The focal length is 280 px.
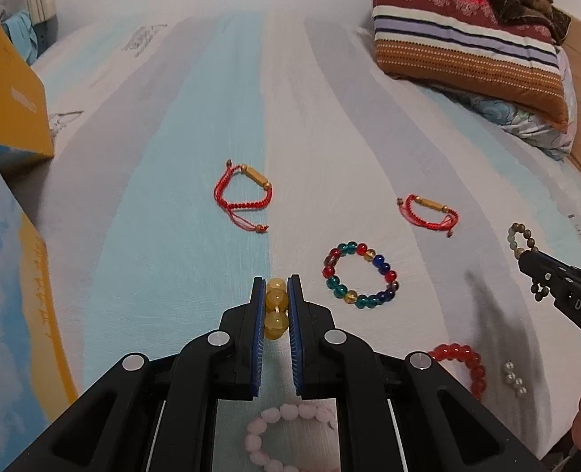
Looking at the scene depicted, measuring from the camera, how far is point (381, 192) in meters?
0.299

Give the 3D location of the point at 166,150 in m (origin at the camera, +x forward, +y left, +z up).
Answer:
(0.297, 0.150, 0.103)

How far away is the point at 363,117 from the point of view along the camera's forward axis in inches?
16.85

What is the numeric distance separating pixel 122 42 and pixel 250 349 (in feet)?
3.106

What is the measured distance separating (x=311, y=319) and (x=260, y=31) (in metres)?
0.898

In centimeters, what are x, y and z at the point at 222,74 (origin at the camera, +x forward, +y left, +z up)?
(47.1, 13.3, 32.3)

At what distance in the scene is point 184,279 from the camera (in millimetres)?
200

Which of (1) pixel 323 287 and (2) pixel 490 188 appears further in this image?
(2) pixel 490 188

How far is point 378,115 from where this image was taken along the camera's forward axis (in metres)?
0.450

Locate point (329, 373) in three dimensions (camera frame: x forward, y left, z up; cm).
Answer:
(6.8, -1.1, -3.7)

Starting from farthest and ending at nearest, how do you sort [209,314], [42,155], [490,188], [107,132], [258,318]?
[490,188]
[107,132]
[42,155]
[209,314]
[258,318]

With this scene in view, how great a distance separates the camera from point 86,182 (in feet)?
0.809

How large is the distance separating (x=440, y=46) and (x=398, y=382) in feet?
2.665

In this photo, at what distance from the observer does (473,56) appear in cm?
50.1

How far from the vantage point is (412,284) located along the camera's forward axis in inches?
9.04

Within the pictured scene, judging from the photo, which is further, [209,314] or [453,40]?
[453,40]

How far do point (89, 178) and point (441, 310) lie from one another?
0.394 meters

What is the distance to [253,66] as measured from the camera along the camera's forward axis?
1.695 feet

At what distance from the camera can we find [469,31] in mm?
485

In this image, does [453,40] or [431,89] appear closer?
[453,40]

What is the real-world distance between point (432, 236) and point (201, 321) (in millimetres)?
239

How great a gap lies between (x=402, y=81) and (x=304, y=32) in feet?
1.188

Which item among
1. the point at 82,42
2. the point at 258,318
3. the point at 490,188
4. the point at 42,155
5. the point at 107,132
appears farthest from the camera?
the point at 82,42
